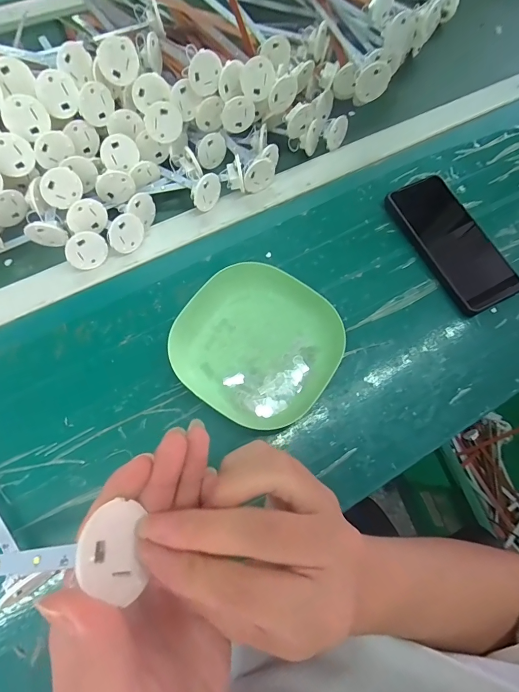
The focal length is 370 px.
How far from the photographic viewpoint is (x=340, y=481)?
0.325 meters

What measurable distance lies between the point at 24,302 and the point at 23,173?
0.130m

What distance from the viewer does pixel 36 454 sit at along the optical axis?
313mm

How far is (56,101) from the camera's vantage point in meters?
0.364

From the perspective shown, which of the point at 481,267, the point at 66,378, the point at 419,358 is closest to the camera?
the point at 66,378

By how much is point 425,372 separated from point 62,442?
1.121 feet

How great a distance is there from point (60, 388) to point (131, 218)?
0.179m

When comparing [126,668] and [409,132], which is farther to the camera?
[409,132]

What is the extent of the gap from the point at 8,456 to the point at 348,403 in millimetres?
300

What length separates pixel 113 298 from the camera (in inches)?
14.58

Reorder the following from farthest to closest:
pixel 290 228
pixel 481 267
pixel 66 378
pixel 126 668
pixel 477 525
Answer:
pixel 477 525, pixel 481 267, pixel 290 228, pixel 66 378, pixel 126 668

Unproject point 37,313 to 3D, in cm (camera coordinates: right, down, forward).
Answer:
(-21.4, -3.2, 35.7)

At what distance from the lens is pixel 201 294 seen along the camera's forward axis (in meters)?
0.355

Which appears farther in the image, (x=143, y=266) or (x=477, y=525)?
(x=477, y=525)

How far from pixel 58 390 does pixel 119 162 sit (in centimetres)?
24.6

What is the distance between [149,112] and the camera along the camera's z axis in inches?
15.15

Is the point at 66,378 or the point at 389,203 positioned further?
the point at 389,203

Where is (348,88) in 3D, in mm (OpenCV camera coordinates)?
(109, -313, 451)

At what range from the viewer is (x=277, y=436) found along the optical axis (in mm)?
331

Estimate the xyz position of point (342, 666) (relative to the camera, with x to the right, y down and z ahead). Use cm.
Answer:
(6.7, 25.9, 29.9)

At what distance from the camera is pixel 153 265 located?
38.6 centimetres

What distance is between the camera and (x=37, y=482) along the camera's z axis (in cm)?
30.7

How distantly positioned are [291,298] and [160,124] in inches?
9.24
